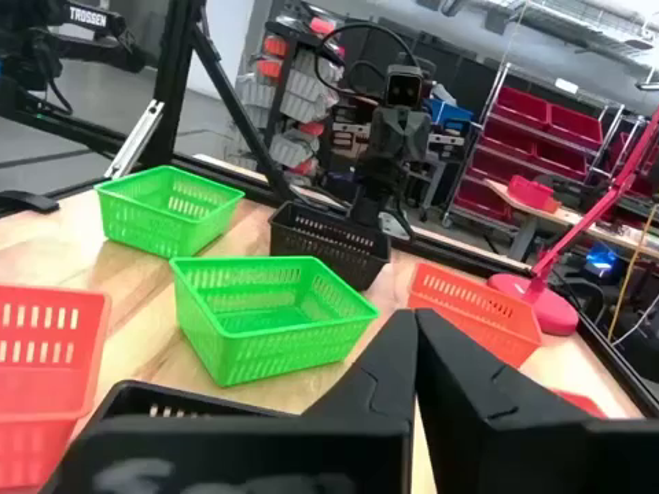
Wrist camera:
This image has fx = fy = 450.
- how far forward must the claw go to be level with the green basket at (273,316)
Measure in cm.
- 28.8cm
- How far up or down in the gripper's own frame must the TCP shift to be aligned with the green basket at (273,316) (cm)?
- down: 15.7cm
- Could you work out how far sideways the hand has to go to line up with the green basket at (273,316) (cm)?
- left: 10.4cm
